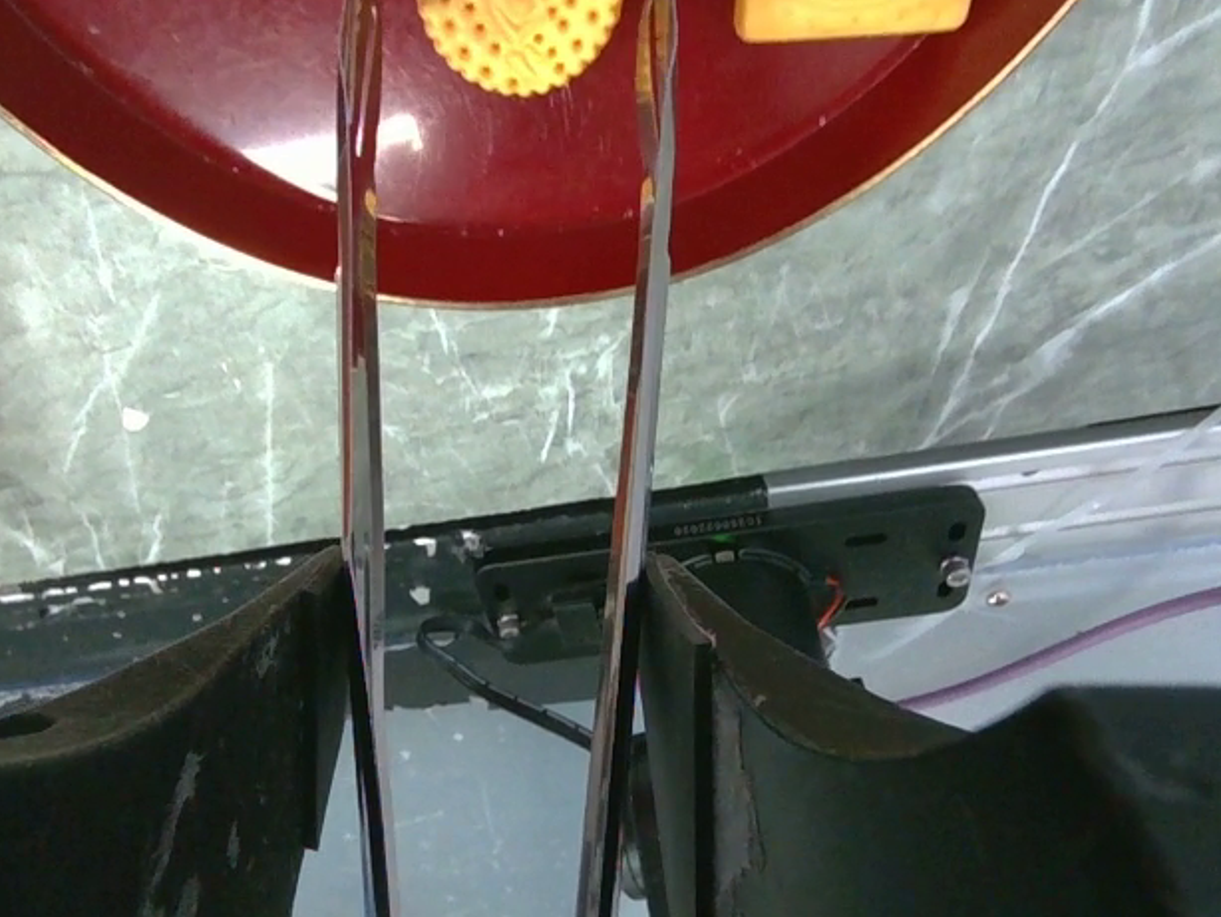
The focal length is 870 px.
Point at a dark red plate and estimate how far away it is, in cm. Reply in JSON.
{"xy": [271, 122], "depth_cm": 23.1}
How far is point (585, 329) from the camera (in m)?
0.283
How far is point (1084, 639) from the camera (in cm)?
38.8
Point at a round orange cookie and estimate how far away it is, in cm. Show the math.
Position in the image: (520, 26)
Opposite edges: (430, 39), (609, 39)
Size in the image = 609 - 430 = 179 px
Actual size: about 4.3 cm
Depth = focal length * actual size / size in the image = 870 * 4.3 / 179 = 20.9 cm
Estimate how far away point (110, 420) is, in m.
0.305
